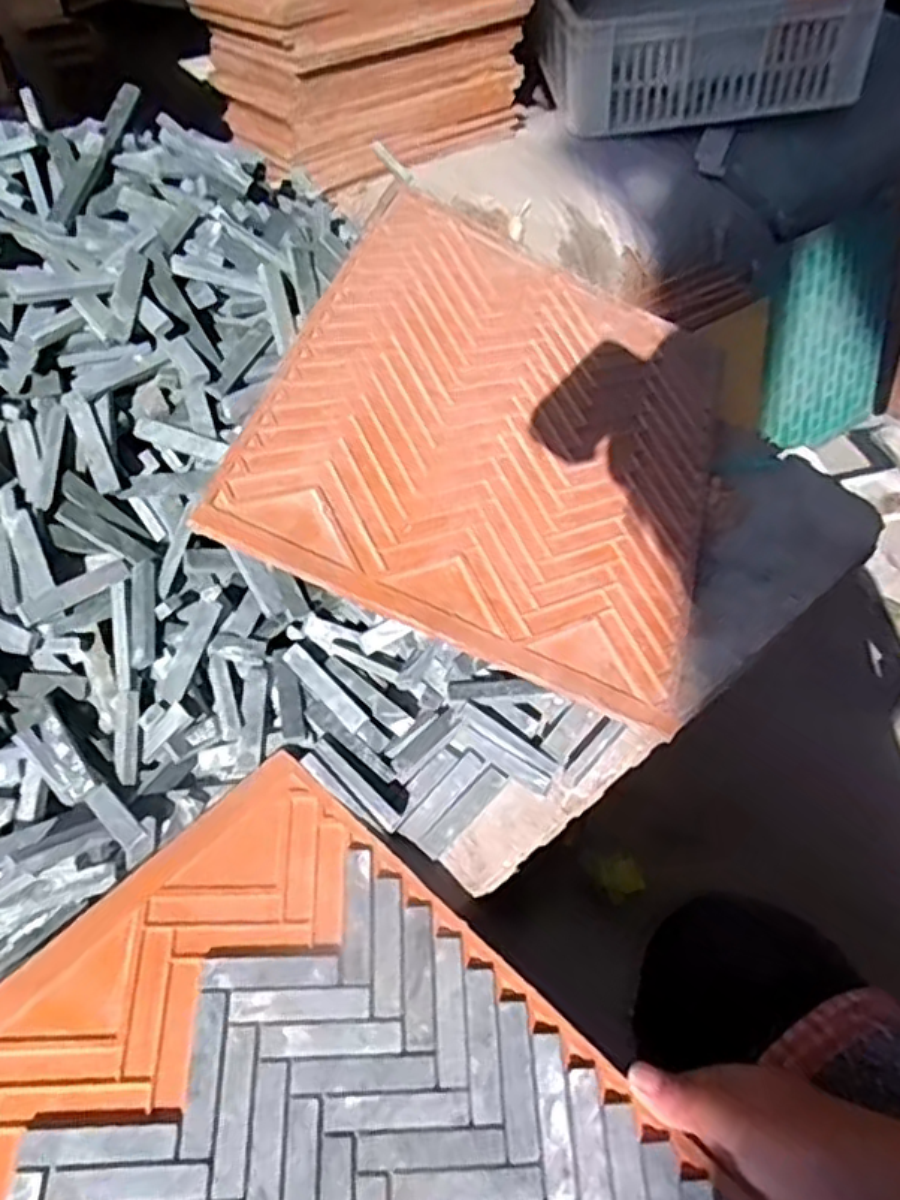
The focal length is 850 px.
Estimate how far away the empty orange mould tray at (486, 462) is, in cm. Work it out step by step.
Endpoints: (194, 510), (677, 726)
Actual size ~ 34.6 cm
Size in the image = sqrt((677 - 194)**2 + (726 - 510)**2) = 529 px
Depth = focal length * actual size / size in the image = 850 * 34.6 / 529 = 55.6 cm
